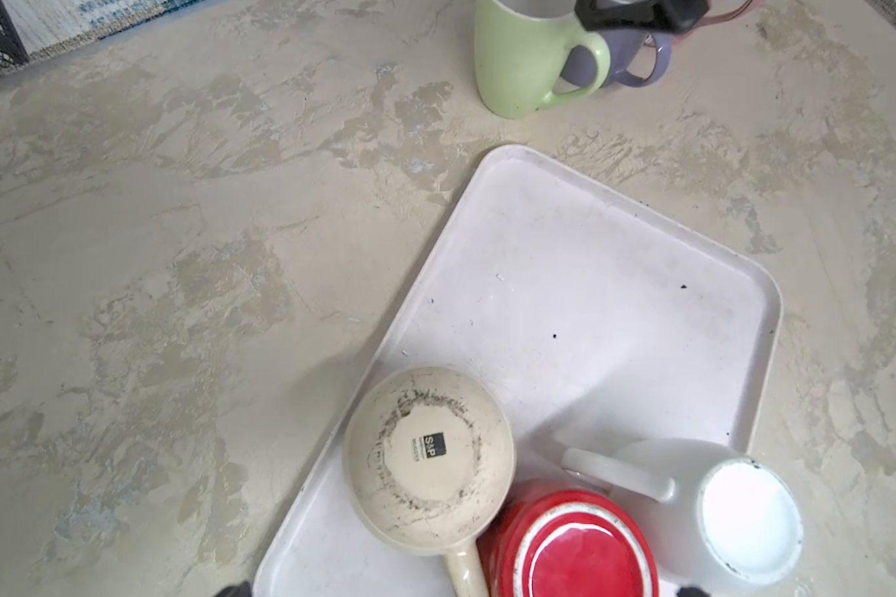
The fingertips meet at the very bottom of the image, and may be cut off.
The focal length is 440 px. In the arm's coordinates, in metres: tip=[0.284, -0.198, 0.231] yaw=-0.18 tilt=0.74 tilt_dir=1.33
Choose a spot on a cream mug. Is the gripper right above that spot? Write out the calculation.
Cream mug: pixel (426, 459)
Where the gripper would land: (445, 503)
Offset right in the image ≈ -0.009 m
Offset up in the image ≈ 0.019 m
Image right, in the arm's axes = (cos(yaw), sin(yaw)) = (cos(-0.18), sin(-0.18)) = (0.984, -0.179)
Image up, in the arm's axes = (-sin(yaw), cos(yaw)) = (0.179, 0.984)
Move = offset right × image right + offset up × image up = -0.009 × (0.984, -0.179) + 0.019 × (0.179, 0.984) = (-0.005, 0.020) m
Target = tip + move = (0.284, -0.198) + (-0.005, 0.020) = (0.279, -0.178) m
Distance to move = √((-0.005)² + 0.020²) = 0.021 m
Lined up (within 0.02 m)? 0.021 ≥ 0.02, so no
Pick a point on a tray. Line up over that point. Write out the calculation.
Tray: pixel (574, 290)
Where the gripper would land: (445, 503)
Offset right in the image ≈ 0.105 m
Offset up in the image ≈ 0.138 m
Image right, in the arm's axes = (cos(yaw), sin(yaw)) = (cos(-0.18), sin(-0.18)) = (0.984, -0.179)
Image up, in the arm's axes = (-sin(yaw), cos(yaw)) = (0.179, 0.984)
Move = offset right × image right + offset up × image up = 0.105 × (0.984, -0.179) + 0.138 × (0.179, 0.984) = (0.128, 0.117) m
Target = tip + move = (0.284, -0.198) + (0.128, 0.117) = (0.412, -0.081) m
Distance to move = √(0.128² + 0.117²) = 0.173 m
Lined up before the move (within 0.02 m)? 0.173 ≥ 0.02, so no
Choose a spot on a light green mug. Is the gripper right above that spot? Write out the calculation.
Light green mug: pixel (515, 39)
Where the gripper would land: (445, 503)
Offset right in the image ≈ 0.051 m
Offset up in the image ≈ 0.290 m
Image right, in the arm's axes = (cos(yaw), sin(yaw)) = (cos(-0.18), sin(-0.18)) = (0.984, -0.179)
Image up, in the arm's axes = (-sin(yaw), cos(yaw)) = (0.179, 0.984)
Move = offset right × image right + offset up × image up = 0.051 × (0.984, -0.179) + 0.290 × (0.179, 0.984) = (0.102, 0.276) m
Target = tip + move = (0.284, -0.198) + (0.102, 0.276) = (0.386, 0.078) m
Distance to move = √(0.102² + 0.276²) = 0.294 m
Lined up (within 0.02 m)? 0.294 ≥ 0.02, so no
